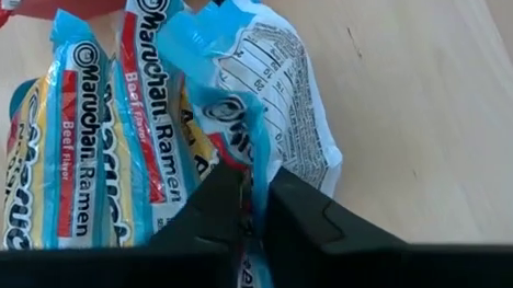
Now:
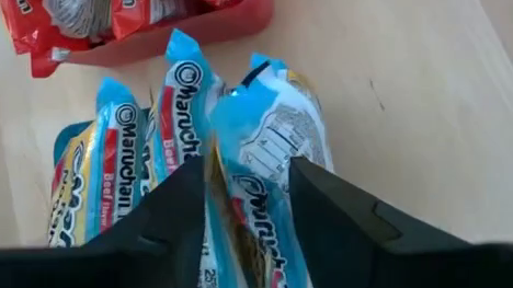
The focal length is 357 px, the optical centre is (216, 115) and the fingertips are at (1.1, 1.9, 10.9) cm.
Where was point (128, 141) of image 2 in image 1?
[90, 85]
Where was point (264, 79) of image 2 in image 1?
[239, 2]
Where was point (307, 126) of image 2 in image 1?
[291, 44]
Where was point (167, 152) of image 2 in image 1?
[129, 87]
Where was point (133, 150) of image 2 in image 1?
[95, 95]
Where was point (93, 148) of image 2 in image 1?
[49, 93]
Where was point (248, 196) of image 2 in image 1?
[226, 126]
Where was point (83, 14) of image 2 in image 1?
out of view
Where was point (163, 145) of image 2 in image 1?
[125, 78]
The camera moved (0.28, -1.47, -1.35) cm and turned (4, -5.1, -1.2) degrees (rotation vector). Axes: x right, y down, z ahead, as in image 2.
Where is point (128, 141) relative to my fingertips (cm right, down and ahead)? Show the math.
Match in image 1: (90, 85)
Lens distortion: small
Without the rotation = (90, 85) rotated by (-4, 5.1, 1.2) degrees = (125, 108)
Disparity in y = 108 - 141 = -33 px
Pixels from centre = 108 - 115 = -7 px
Depth = (focal length * move down - pixels from centre * move ahead) / disparity = (357 * (-1.47) - (-7) * (-1.35)) / (-33) = (-524.79 - 9.45) / (-33) = -534.24 / (-33) = 16.2 cm
Right of the camera = (x - centre x) * depth / focal length = (128 - 216) * 16.2 / 357 = -4.0 cm
Down from the camera = (y - centre y) * depth / focal length = (141 - 115) * 16.2 / 357 = 1.2 cm
Offset = (right, down, depth) - fingertips = (-4.0, 1.2, 16.2) - (1.1, 1.9, 10.9) = (-5.1, -0.7, 5.3) cm
Between the fingers? no
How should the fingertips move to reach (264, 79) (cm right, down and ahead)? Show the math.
Match in image 1: (239, 2)
Lens distortion: small
Without the rotation = (239, 2) rotated by (-4, 5.1, 1.2) degrees = (273, 29)
Disparity in y = 29 - 79 = -50 px
Pixels from centre = 29 - 115 = -86 px
Depth = (focal length * move down - pixels from centre * move ahead) / disparity = (357 * (-1.47) - (-86) * (-1.35)) / (-50) = (-524.79 - 116.1) / (-50) = -640.89 / (-50) = 12.8 cm
Right of the camera = (x - centre x) * depth / focal length = (264 - 216) * 12.8 / 357 = 1.7 cm
Down from the camera = (y - centre y) * depth / focal length = (79 - 115) * 12.8 / 357 = -1.3 cm
Offset = (right, down, depth) - fingertips = (1.7, -1.3, 12.8) - (1.1, 1.9, 10.9) = (0.6, -3.2, 1.9) cm
Between the fingers? no
